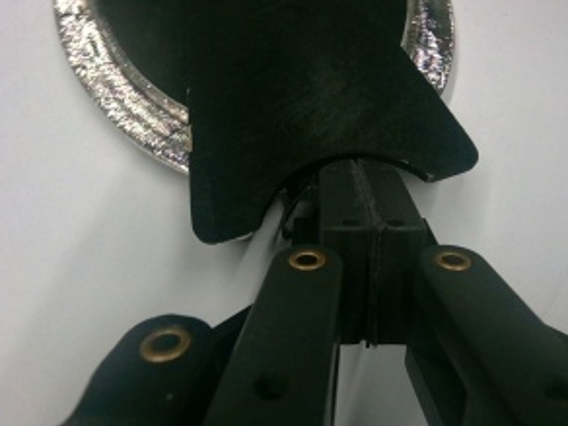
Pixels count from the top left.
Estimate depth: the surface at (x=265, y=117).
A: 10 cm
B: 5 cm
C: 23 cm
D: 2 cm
A
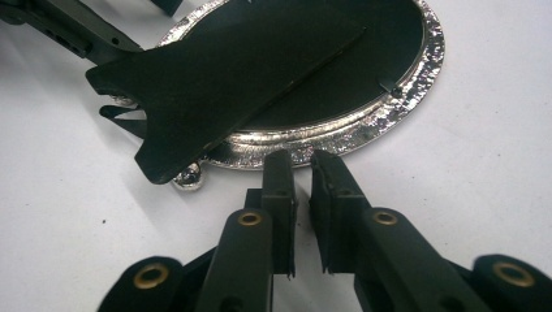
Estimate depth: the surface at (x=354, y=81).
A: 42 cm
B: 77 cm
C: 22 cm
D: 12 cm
D
